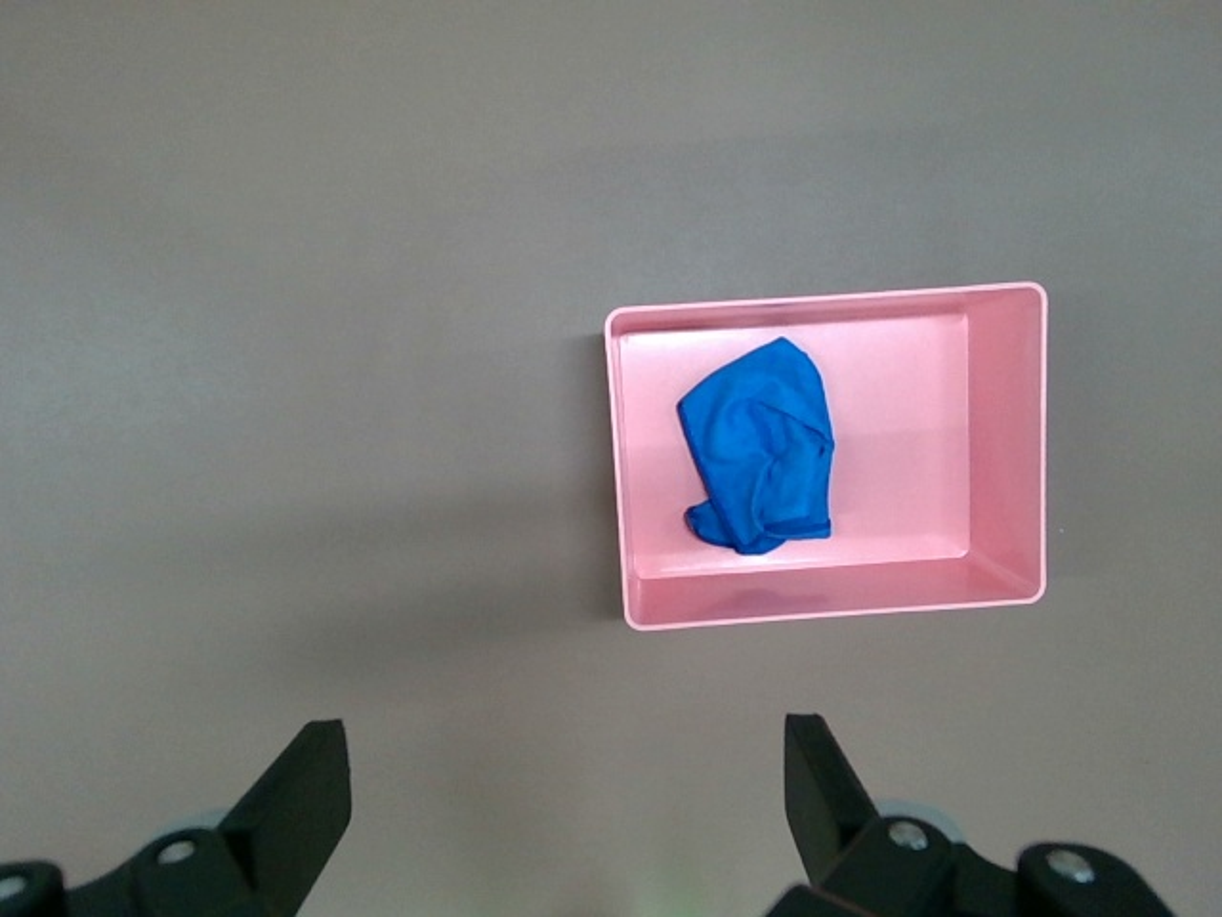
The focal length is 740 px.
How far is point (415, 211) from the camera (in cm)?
61.2
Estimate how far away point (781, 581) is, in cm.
62.9
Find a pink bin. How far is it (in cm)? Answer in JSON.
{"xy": [820, 600], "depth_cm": 59.2}
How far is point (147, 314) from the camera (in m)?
0.623
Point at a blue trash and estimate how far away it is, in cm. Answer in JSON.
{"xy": [758, 446], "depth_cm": 61.9}
